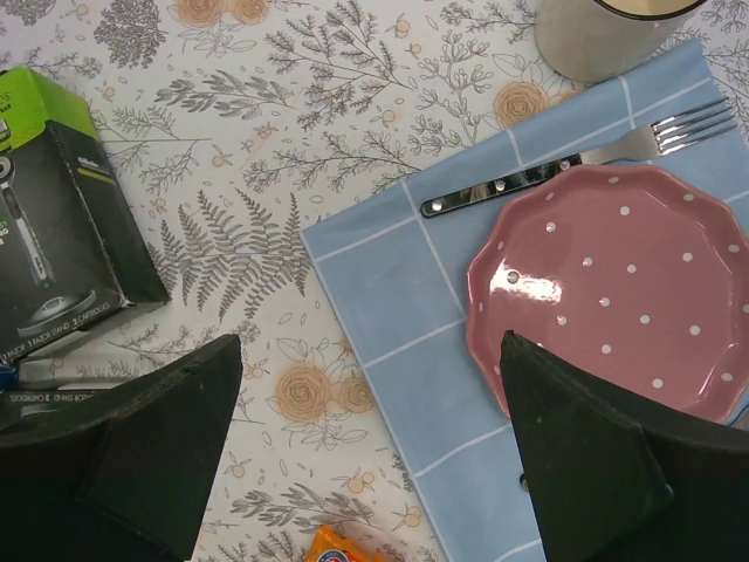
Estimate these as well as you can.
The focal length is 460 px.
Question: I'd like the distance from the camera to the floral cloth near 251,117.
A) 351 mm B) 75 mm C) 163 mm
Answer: A

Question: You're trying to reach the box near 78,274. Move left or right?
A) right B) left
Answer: B

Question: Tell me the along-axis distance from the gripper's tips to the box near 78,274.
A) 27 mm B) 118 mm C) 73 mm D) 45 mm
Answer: B

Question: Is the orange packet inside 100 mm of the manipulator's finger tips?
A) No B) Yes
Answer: A

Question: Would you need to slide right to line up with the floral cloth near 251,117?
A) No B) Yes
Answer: A

